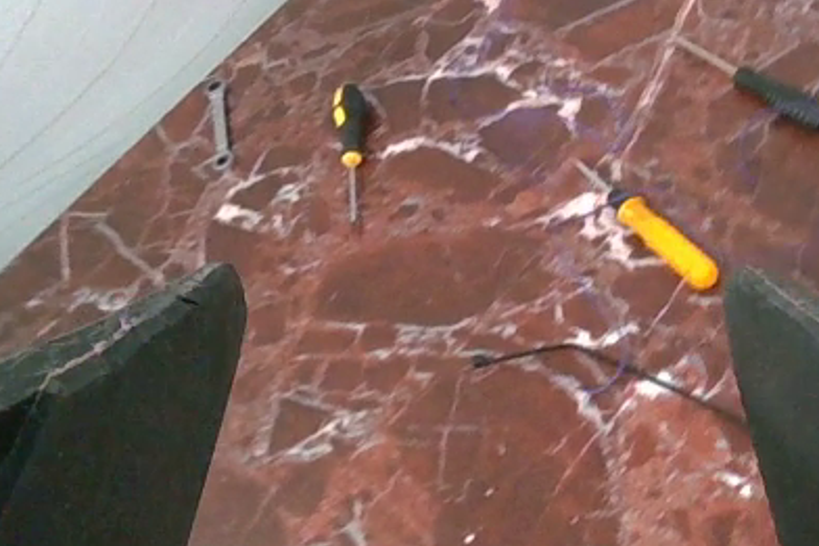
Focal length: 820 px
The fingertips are 280 millimeters off the table.
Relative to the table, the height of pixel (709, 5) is 0 millimeters.
